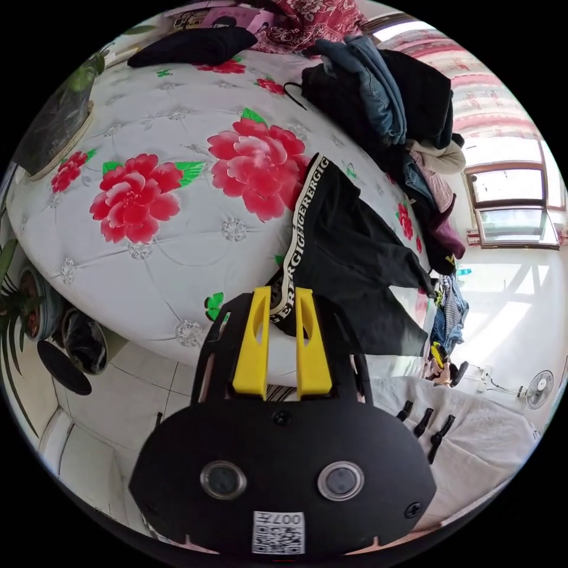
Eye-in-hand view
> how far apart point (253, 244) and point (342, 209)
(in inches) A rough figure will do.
Going straight from point (253, 244) to point (342, 209) covers 11 in.
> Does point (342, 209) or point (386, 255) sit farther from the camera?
Looking at point (342, 209) and point (386, 255), the one further back is point (386, 255).
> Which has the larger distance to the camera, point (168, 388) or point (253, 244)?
Ranking point (168, 388) and point (253, 244) by depth, the farther comes out as point (168, 388).
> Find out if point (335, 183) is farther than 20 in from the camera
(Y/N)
N
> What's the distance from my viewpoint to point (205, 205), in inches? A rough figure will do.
From the lens, point (205, 205) is about 10 in away.
